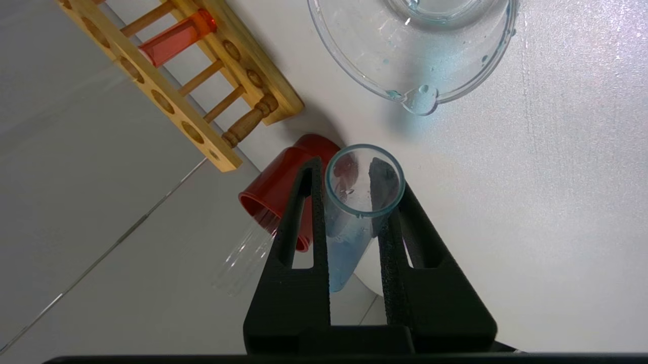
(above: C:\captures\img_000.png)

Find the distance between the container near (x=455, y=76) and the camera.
14.8 cm
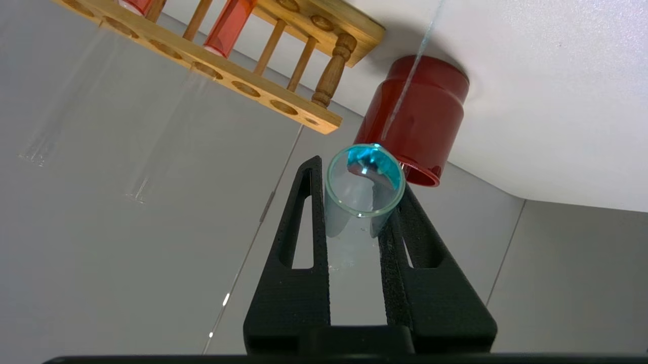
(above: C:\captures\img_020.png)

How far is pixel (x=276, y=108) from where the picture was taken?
25.2 cm
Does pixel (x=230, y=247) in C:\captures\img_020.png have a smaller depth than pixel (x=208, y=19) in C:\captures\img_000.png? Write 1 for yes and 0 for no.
0
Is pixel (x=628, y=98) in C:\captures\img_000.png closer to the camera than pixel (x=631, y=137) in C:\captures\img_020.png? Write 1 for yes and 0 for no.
1
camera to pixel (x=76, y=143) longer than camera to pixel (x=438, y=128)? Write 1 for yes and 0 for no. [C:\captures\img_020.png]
1
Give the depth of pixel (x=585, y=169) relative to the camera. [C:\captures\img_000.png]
17.2 cm
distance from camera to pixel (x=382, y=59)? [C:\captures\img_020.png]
29.4 cm
